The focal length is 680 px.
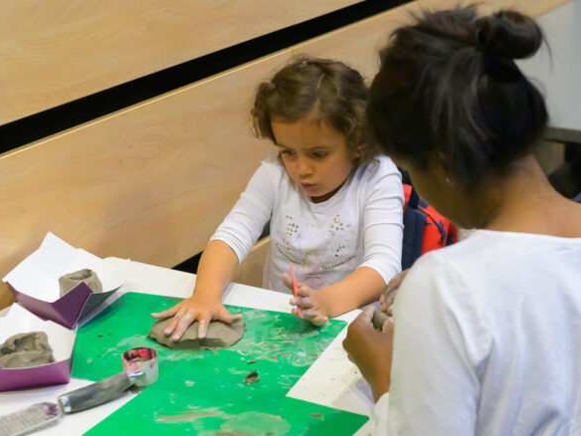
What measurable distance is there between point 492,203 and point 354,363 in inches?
15.9

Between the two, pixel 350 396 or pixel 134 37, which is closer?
pixel 350 396

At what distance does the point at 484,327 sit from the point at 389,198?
0.82 metres

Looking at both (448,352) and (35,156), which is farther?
(35,156)

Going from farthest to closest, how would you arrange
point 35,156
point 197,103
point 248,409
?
point 197,103 → point 35,156 → point 248,409

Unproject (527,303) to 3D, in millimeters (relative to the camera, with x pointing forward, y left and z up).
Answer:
(656, -229, -82)

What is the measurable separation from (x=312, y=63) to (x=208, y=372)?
71 centimetres

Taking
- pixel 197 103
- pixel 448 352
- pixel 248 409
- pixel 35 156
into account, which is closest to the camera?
pixel 448 352

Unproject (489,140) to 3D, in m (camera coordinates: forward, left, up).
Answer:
(0.66, -0.19, 0.07)

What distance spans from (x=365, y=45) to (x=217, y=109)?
0.74 metres

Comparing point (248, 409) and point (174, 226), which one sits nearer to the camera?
point (248, 409)

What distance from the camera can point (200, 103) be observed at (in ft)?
5.63

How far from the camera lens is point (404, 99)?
69 centimetres

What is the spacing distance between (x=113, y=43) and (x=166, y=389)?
0.81 m

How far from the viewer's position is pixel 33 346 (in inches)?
44.4

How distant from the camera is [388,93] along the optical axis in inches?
27.9

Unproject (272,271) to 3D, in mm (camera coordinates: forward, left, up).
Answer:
(1595, 43, -125)

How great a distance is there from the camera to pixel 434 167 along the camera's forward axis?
0.71 metres

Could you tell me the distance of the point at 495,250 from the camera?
0.66 metres

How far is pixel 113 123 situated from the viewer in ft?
4.98

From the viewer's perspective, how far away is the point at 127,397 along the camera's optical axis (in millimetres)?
1018

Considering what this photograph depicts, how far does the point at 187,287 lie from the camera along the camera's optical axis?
1.36 meters

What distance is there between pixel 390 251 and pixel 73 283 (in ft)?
2.05
